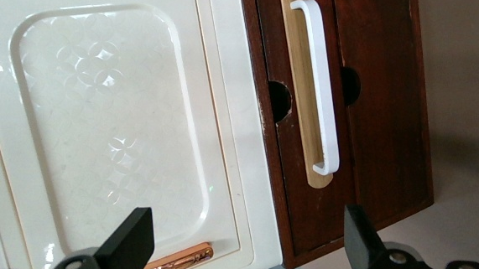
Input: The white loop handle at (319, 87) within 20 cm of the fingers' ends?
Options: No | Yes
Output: Yes
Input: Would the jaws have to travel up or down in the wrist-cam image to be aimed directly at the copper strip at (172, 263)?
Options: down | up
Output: down
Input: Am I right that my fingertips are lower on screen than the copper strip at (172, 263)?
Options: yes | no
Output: no
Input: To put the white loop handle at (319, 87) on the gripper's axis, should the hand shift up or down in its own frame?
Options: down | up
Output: up
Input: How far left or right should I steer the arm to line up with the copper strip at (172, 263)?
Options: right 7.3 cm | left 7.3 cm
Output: left 7.3 cm
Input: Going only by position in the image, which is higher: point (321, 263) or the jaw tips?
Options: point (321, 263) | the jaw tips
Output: the jaw tips
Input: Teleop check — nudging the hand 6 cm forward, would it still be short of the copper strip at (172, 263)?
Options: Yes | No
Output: Yes
